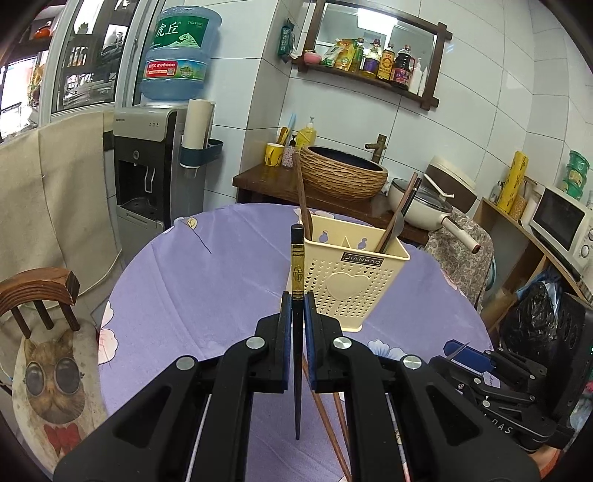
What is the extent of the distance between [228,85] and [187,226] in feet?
2.078

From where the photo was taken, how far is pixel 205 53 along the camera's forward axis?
570mm

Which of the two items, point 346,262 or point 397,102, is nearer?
point 346,262

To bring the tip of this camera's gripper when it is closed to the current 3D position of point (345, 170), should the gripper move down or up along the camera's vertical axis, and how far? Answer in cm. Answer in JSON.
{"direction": "up", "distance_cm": 27.8}

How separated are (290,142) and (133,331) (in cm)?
112.0

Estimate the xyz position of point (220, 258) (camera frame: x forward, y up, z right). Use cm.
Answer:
(41.3, -3.6, -14.3)

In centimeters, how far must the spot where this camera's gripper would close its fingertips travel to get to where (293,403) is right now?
18.5

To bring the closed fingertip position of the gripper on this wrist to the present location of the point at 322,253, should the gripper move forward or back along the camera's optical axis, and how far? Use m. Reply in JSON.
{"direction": "forward", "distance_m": 0.121}

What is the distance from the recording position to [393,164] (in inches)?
43.53

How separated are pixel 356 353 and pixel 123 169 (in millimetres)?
990

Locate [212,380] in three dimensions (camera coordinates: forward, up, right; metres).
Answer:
(0.062, -0.048, -0.028)

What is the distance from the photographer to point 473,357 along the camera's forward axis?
5.67 inches

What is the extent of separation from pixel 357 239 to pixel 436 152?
1.077m

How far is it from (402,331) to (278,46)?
1069mm

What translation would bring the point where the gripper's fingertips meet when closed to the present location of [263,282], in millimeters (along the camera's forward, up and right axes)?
(259, -40, -57)

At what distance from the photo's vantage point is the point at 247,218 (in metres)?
0.552

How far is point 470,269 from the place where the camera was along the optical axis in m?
0.774

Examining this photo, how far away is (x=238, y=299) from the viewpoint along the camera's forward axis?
34.6 centimetres

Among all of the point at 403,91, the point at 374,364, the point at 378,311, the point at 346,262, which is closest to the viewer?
the point at 374,364

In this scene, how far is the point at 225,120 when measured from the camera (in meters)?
0.797

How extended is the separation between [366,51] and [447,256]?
1.019m

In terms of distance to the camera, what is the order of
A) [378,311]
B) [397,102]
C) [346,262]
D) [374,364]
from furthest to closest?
1. [397,102]
2. [378,311]
3. [346,262]
4. [374,364]

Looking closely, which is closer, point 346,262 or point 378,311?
point 346,262

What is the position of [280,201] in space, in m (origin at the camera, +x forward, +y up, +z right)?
(0.885, 0.150, -0.061)

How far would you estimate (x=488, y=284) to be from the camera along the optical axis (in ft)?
2.968

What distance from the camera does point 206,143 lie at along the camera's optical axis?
0.682 meters

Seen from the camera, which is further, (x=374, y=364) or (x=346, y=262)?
(x=346, y=262)
